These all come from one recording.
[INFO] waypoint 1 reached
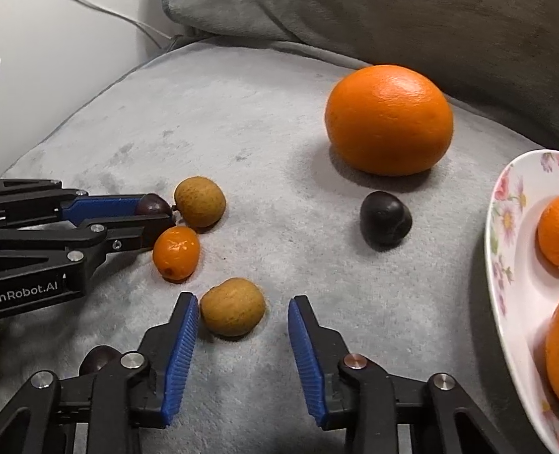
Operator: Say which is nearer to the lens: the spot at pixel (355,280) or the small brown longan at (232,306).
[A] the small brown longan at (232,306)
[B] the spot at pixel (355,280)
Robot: A
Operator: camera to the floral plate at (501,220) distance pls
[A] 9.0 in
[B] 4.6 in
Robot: B
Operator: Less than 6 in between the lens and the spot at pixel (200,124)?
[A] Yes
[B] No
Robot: B
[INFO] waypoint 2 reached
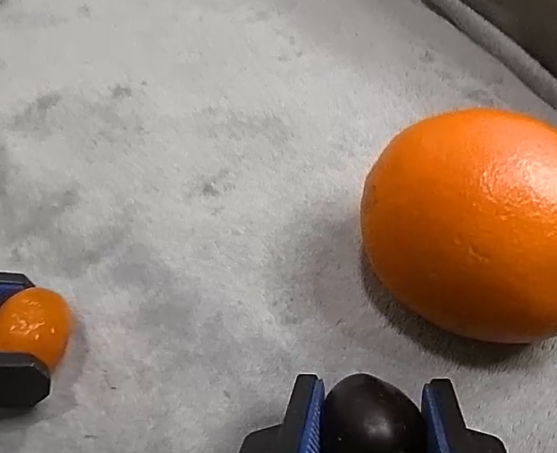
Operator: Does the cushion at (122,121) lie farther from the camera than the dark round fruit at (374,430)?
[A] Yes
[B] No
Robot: A
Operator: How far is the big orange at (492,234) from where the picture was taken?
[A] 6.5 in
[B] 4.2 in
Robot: B
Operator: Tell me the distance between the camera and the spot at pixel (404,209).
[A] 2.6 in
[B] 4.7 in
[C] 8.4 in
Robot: B
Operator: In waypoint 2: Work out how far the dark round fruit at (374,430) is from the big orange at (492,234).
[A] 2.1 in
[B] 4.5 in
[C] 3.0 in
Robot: A
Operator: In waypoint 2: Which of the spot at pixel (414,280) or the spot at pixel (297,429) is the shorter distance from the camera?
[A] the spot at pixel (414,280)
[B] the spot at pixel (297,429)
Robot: B
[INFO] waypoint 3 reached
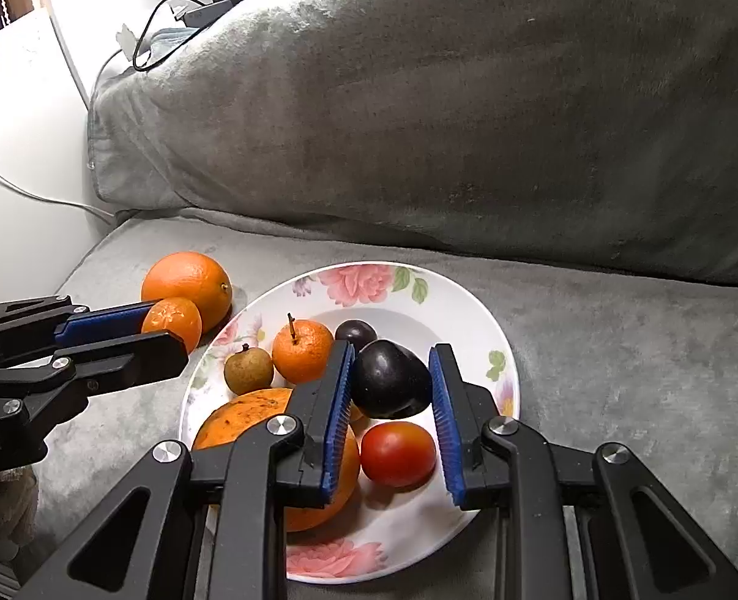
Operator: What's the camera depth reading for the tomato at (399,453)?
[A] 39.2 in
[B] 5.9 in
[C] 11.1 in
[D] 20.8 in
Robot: B
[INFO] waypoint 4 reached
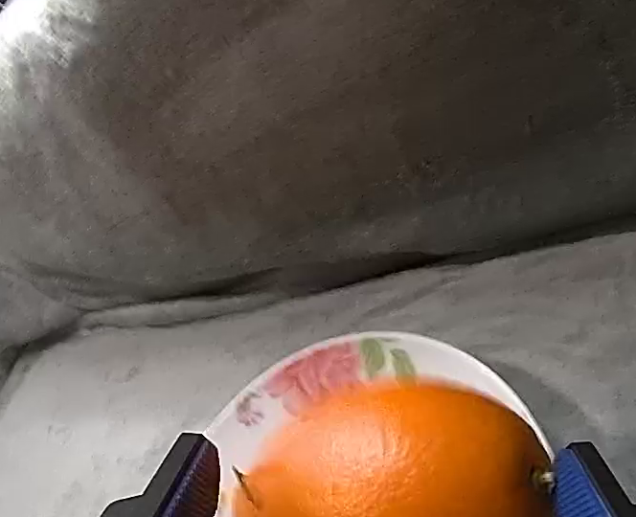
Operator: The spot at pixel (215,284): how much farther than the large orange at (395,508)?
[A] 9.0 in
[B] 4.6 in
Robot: A
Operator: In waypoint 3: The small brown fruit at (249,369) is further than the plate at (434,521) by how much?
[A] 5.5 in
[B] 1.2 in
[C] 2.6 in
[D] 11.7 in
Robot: C
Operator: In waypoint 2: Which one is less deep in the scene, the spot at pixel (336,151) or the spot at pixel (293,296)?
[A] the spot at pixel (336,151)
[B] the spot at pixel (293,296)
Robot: B
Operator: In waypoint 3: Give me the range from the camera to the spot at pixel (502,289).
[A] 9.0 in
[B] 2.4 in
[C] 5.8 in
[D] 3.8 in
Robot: A
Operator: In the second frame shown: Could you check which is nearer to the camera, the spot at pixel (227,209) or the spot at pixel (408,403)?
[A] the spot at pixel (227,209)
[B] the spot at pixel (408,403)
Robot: B
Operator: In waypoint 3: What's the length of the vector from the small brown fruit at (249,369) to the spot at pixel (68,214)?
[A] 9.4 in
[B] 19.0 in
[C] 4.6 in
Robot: B
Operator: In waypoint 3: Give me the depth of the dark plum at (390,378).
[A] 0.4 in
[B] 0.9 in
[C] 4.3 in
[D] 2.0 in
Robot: C
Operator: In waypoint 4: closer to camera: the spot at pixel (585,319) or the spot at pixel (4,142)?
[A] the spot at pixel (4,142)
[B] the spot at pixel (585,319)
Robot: B
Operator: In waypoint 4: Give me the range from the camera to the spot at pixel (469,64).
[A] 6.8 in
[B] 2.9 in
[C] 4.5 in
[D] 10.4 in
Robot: A
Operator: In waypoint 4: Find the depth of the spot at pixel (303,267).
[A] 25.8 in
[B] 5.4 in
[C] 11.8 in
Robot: C
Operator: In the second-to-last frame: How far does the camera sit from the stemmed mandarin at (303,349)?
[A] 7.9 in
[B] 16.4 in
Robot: A
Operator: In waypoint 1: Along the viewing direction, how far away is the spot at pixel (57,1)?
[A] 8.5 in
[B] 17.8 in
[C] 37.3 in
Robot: A
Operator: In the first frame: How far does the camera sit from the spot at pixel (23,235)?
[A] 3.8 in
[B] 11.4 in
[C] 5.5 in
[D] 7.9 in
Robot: A
